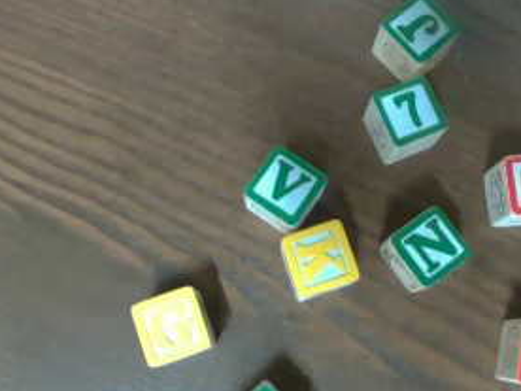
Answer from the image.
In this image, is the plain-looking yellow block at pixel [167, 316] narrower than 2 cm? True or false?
False

